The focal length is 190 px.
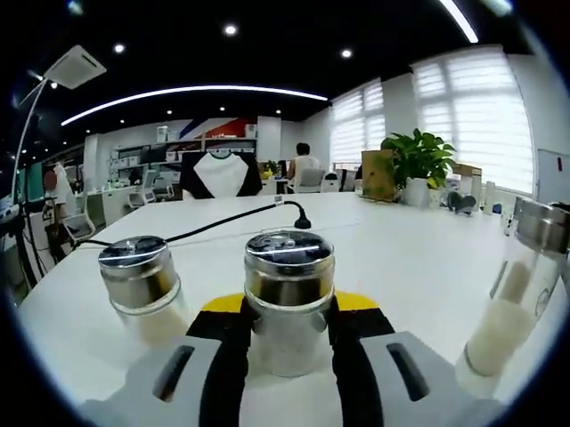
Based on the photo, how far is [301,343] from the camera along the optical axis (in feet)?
0.269

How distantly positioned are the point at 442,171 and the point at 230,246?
89.6 centimetres

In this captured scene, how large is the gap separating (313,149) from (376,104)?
2.357m

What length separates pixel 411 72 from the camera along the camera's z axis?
1.746m

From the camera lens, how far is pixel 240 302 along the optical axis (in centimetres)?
9.1

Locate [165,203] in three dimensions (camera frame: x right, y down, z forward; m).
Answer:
(-0.598, -0.037, 0.743)

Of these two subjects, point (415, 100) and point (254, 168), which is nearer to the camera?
point (254, 168)

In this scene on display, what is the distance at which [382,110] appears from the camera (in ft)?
8.379

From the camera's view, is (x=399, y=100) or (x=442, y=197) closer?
(x=442, y=197)

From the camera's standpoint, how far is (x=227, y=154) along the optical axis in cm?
101.3

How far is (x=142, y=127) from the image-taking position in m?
3.613

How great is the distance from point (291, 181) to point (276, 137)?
2666mm

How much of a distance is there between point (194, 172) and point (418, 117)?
2743 mm

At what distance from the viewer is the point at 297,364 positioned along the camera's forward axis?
86 mm

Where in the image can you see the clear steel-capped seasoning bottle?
(289,298)

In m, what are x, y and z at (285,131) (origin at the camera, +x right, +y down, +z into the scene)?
(-0.170, -2.329, 5.112)

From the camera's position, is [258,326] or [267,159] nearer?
[258,326]

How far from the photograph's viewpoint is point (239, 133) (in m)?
4.670
